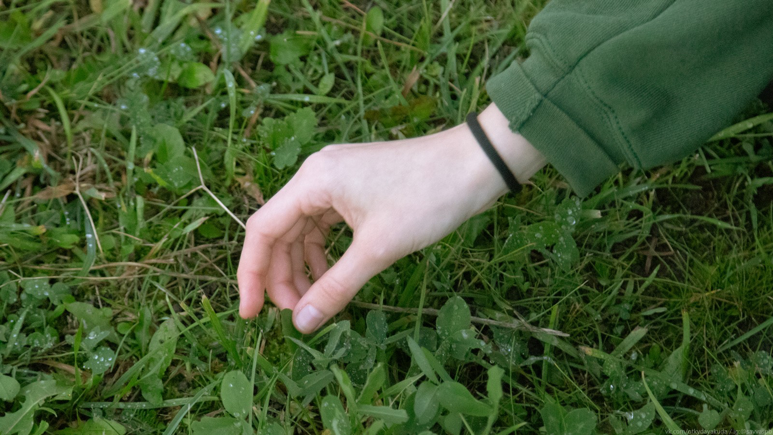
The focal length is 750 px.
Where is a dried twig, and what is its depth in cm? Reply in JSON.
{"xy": [474, 319], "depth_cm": 50.5}
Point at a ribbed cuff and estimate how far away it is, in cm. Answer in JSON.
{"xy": [550, 130], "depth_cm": 43.2}
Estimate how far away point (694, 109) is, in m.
0.42
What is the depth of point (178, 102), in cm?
58.8
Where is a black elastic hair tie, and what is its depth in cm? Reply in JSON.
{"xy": [493, 152], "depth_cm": 44.8}
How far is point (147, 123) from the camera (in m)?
0.57
